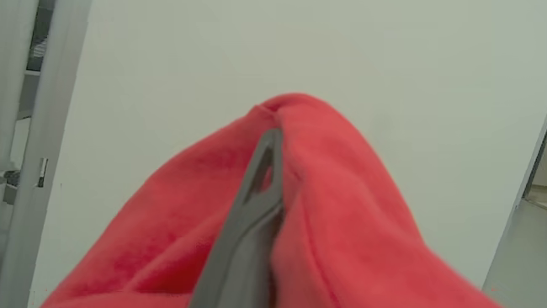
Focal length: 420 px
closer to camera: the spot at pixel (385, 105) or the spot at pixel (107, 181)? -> The spot at pixel (107, 181) is closest.
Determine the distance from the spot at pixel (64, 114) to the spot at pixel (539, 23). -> ~34.6 in
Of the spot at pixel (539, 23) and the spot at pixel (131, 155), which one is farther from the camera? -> That's the spot at pixel (539, 23).
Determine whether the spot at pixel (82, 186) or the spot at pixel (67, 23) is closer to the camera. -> The spot at pixel (67, 23) is closer to the camera.
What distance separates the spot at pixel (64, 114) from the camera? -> I'd say 18.5 in.
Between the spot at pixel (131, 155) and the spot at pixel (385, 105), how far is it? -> I get 16.1 in.
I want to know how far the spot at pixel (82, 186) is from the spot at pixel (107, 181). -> Roughly 1.1 in.
